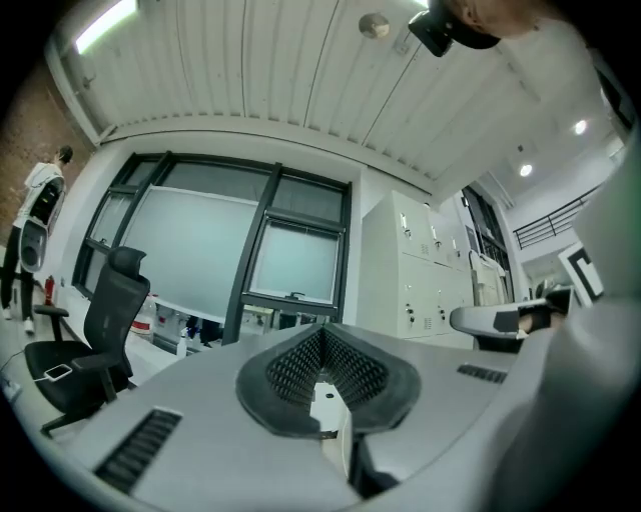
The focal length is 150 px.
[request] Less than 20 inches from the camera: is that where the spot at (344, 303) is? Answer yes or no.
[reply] no
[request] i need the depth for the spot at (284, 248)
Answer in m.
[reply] 1.454 meters
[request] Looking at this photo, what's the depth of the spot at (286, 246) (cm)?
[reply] 146.5 centimeters
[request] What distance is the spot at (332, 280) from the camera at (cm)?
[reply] 147.5 centimeters
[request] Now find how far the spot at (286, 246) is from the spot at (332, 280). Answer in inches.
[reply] 21.9 inches
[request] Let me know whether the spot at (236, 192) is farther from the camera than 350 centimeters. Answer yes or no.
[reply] no
